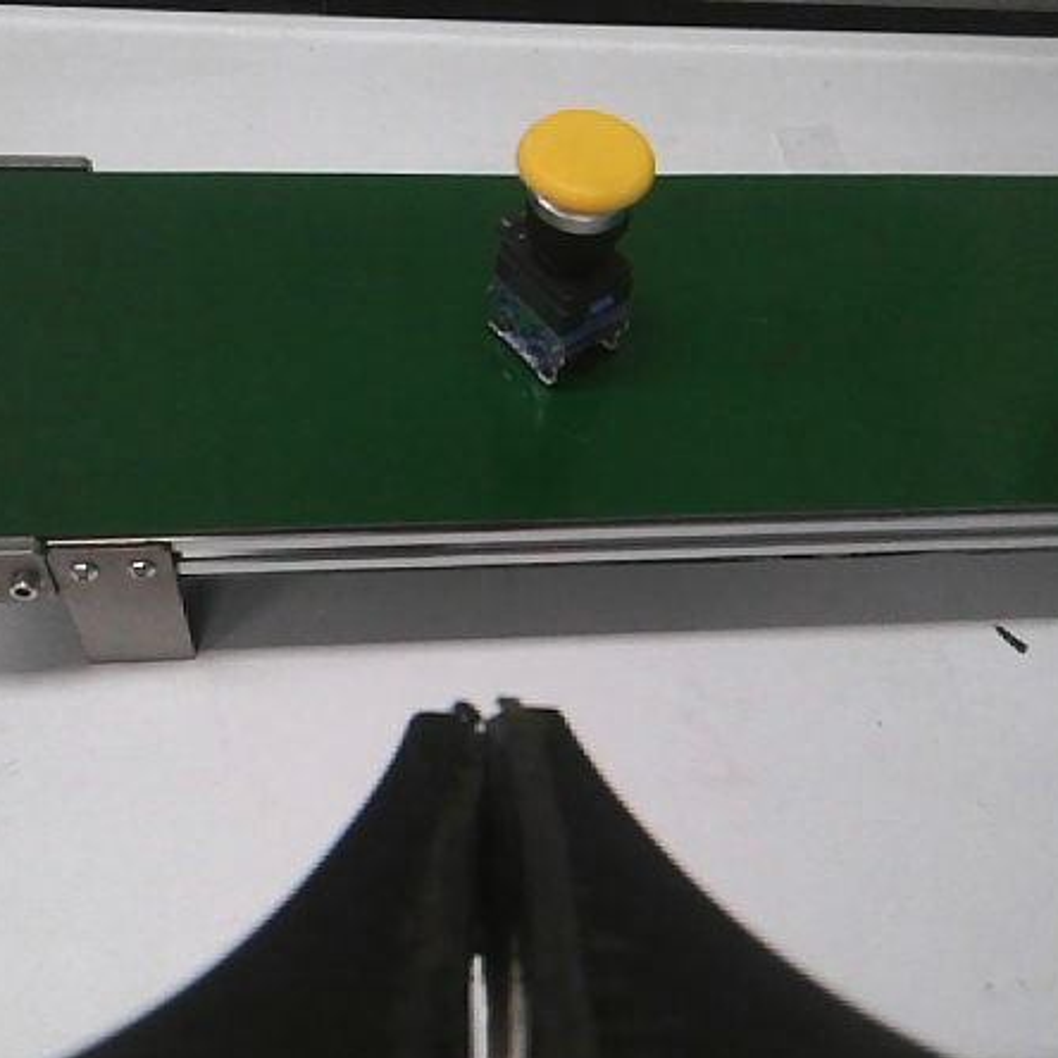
Q1. Is the width of the outer yellow button above 2 centimetres? Reply YES or NO.
A1. YES.

